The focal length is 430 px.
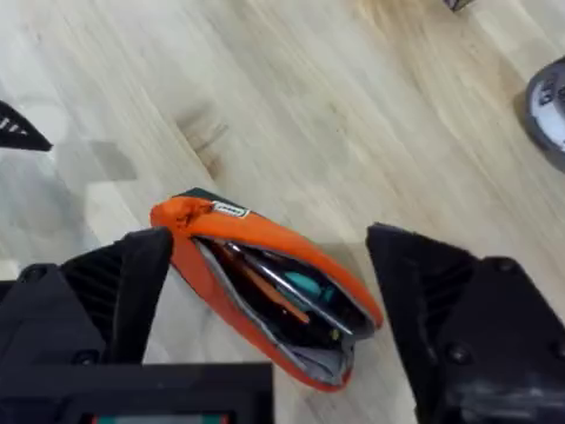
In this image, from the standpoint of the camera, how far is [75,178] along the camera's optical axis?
455 millimetres

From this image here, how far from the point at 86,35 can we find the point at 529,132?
1.572ft

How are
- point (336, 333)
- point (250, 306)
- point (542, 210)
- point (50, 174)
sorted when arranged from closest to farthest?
point (250, 306)
point (336, 333)
point (542, 210)
point (50, 174)

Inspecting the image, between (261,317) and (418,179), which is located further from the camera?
(418,179)

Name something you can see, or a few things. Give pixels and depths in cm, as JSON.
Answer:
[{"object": "bag", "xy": [238, 254], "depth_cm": 40.3}]

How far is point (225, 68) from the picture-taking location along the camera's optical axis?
458mm

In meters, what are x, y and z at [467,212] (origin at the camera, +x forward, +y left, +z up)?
(0.432, -0.182, 0.000)

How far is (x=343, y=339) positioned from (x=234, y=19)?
34.8 centimetres

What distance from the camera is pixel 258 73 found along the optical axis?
1.493ft

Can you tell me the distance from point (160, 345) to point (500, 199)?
0.37 m

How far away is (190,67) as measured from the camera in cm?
46.0

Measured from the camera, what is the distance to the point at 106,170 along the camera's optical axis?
1.491 feet

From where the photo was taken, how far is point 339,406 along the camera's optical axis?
42.3cm

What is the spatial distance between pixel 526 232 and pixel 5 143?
0.45 metres

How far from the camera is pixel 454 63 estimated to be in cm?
44.5

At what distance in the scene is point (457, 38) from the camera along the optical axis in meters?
0.45

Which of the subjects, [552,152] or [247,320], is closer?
[247,320]

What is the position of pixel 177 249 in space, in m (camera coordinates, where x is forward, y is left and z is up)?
(0.381, 0.094, -0.033)
